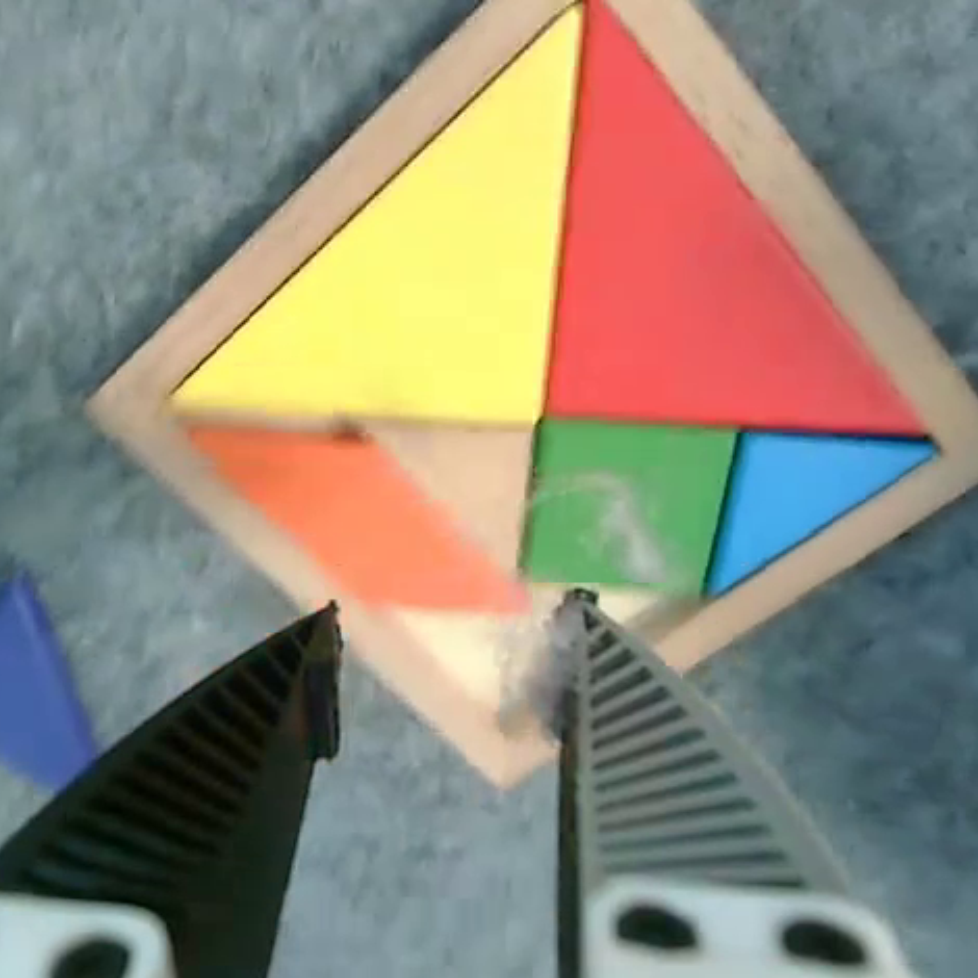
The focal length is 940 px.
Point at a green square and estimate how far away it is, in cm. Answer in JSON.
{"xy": [625, 500], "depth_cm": 17.5}
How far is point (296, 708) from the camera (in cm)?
11.6
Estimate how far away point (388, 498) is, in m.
0.179
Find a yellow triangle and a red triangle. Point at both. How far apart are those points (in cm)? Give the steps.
Yellow triangle: at (427, 271), depth ≈ 16.0 cm
Red triangle: at (700, 271), depth ≈ 15.8 cm
Offset across the image ≈ 4.5 cm
Depth offset = 16.0 − 15.8 = 0.2 cm
Distance = √(offset across the image² + depth offset²) = √(4.5² + 0.2²) = 4.5 cm
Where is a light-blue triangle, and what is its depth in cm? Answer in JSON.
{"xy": [806, 490], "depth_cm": 17.3}
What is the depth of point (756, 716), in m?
0.204
